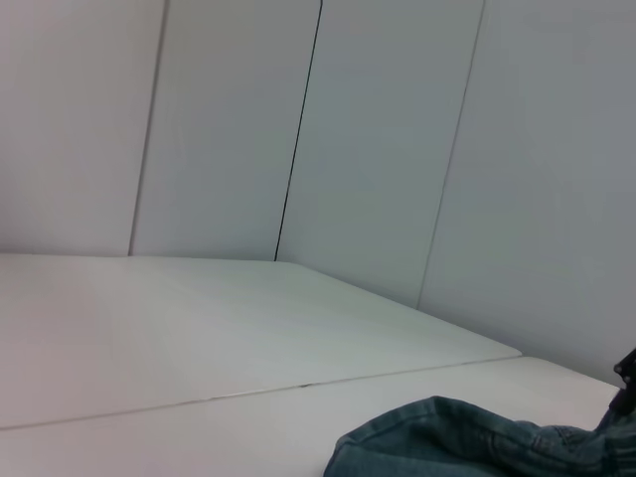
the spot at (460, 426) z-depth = 495 millimeters.
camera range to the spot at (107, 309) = 759 millimeters.
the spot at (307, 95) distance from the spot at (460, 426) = 988 millimeters.
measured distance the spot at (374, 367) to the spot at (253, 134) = 668 millimeters.
